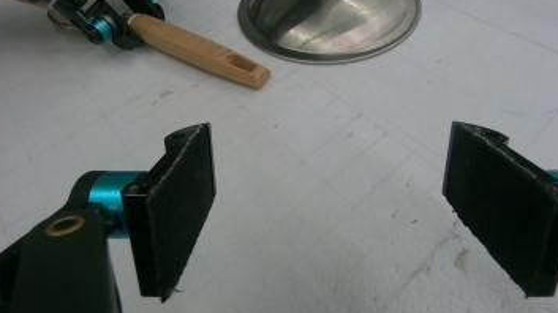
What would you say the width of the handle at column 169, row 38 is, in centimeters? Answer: 2 cm.
